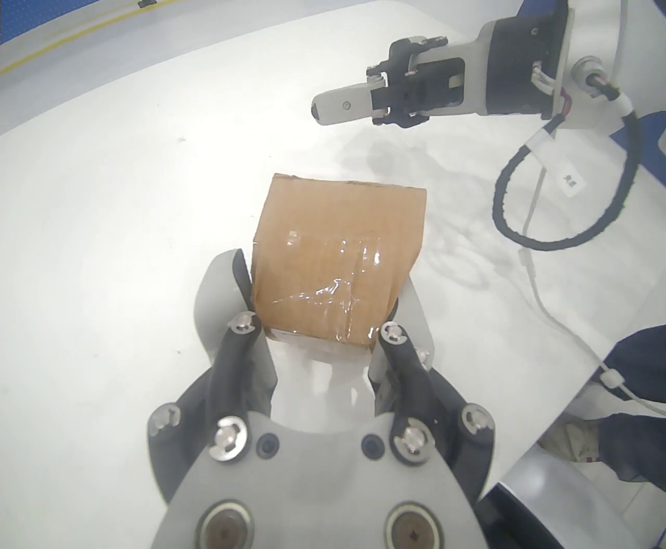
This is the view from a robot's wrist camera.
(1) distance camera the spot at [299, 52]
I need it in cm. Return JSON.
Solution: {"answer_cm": 35.0}
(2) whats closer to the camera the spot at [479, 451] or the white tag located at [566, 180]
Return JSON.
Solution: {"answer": "spot at [479, 451]"}
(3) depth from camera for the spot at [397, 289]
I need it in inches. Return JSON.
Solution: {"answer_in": 4.4}
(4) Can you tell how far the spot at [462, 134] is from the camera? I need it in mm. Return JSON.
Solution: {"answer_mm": 286}
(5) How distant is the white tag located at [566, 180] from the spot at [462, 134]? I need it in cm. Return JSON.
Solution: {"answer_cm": 21.1}
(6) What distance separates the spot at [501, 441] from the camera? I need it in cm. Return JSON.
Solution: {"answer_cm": 16.5}
